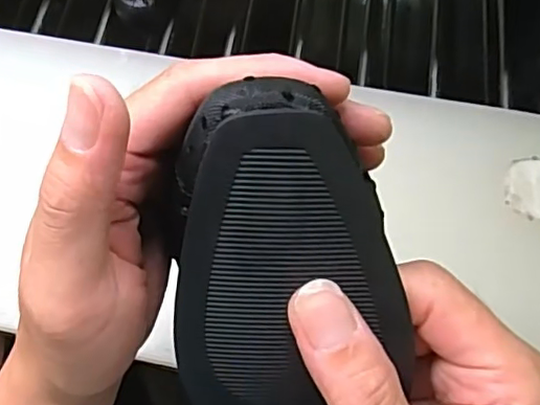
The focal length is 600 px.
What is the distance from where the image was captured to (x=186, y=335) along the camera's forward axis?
0.675 feet

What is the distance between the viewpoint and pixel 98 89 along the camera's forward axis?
15.2 cm

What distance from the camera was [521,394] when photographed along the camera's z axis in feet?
0.699

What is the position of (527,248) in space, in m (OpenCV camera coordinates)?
(0.179, 0.030, 0.463)

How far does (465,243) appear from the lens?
18.60 inches

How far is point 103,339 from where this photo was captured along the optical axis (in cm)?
18.9

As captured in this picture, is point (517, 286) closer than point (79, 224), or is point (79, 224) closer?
point (79, 224)

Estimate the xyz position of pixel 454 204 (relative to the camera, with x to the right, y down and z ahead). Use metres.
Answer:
(0.135, -0.001, 0.475)

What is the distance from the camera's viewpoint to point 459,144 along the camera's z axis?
484 mm

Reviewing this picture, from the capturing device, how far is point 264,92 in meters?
0.181

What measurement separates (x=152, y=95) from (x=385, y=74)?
653 mm

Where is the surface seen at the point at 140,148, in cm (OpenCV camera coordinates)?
(-4.3, -1.8, 19.4)

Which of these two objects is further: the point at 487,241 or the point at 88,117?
the point at 487,241

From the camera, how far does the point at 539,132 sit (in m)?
0.494

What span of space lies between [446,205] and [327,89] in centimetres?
30.1

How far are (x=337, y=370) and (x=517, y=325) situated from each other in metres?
0.303

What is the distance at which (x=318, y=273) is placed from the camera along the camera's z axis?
0.205 m

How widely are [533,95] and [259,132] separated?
459 millimetres

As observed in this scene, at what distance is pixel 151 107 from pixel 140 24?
390mm

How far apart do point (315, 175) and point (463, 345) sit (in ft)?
0.259

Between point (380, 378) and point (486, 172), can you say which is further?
point (486, 172)

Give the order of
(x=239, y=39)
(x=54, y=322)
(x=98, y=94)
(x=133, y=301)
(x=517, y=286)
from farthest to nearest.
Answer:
1. (x=239, y=39)
2. (x=517, y=286)
3. (x=133, y=301)
4. (x=54, y=322)
5. (x=98, y=94)

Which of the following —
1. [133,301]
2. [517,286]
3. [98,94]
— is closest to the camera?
[98,94]
